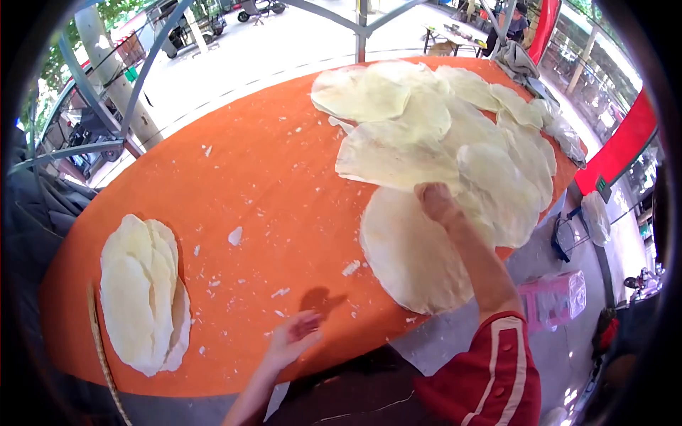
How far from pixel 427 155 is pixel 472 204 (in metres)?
0.203

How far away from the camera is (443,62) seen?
0.902 metres

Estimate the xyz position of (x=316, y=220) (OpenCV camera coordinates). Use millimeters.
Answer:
(-52, 14, 536)

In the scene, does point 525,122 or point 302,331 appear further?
point 525,122

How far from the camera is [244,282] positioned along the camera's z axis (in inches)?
18.78

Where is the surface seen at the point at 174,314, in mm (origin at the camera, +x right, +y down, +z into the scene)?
(-440, 270, 419)

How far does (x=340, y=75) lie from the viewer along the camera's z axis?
785 millimetres

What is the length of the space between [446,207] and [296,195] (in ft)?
1.206

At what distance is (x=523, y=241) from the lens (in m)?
0.504

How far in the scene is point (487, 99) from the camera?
0.768 m

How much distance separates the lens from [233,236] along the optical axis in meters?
0.522

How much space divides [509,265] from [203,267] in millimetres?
1922

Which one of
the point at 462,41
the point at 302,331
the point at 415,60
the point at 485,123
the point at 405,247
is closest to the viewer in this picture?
the point at 302,331

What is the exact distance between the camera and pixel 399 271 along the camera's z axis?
0.484m

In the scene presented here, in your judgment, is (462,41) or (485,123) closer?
(485,123)

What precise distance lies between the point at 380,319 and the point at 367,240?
0.187 meters

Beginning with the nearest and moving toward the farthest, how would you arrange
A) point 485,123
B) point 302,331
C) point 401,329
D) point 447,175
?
point 302,331 → point 401,329 → point 447,175 → point 485,123

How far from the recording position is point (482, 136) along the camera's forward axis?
66.1 centimetres

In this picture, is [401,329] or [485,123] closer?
[401,329]

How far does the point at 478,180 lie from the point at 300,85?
752mm

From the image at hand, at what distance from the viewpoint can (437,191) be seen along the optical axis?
0.396m

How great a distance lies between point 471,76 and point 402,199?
98.1 centimetres

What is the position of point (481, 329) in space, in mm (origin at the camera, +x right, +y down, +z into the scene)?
(215, 171, 239)
